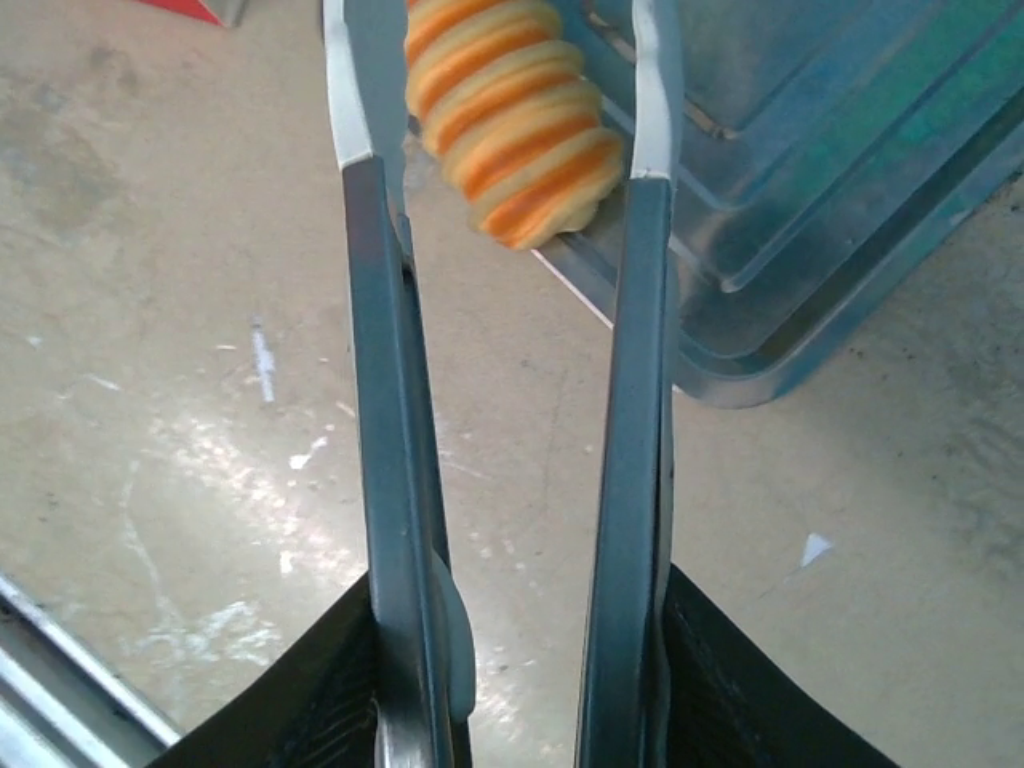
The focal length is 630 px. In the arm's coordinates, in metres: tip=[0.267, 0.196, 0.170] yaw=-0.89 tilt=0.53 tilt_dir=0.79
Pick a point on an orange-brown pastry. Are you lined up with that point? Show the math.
Orange-brown pastry: at (500, 96)
Going straight down, the gripper lands at: (551, 475)
Offset right in the picture ≈ -0.014 m
Offset up in the picture ≈ 0.134 m
Picture right, in the arm's axes = (cos(yaw), sin(yaw)) = (cos(-0.89), sin(-0.89)) = (0.629, -0.777)
Picture up, in the arm's axes = (-sin(yaw), cos(yaw)) = (0.777, 0.629)
Move = offset right * picture right + offset up * picture up = -0.014 * (0.629, -0.777) + 0.134 * (0.777, 0.629) = (0.095, 0.095) m
Target = tip + move = (0.267, 0.196) + (0.095, 0.095) = (0.362, 0.291) m
Distance to move = sqrt(0.095^2 + 0.095^2) = 0.134 m
Lined up (within 0.02 m)? 0.134 >= 0.02, so no
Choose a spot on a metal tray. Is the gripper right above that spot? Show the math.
Metal tray: at (852, 127)
Going straight down, the gripper lands at: (551, 475)
Offset right in the picture ≈ 0.124 m
Offset up in the picture ≈ 0.140 m
Picture right, in the arm's axes = (cos(yaw), sin(yaw)) = (cos(-0.89), sin(-0.89)) = (0.629, -0.777)
Picture up, in the arm's axes = (-sin(yaw), cos(yaw)) = (0.777, 0.629)
Move = offset right * picture right + offset up * picture up = 0.124 * (0.629, -0.777) + 0.140 * (0.777, 0.629) = (0.187, -0.008) m
Target = tip + move = (0.267, 0.196) + (0.187, -0.008) = (0.454, 0.188) m
Distance to move = sqrt(0.187^2 + (-0.008)^2) = 0.187 m
Lined up (within 0.02 m)? 0.187 >= 0.02, so no
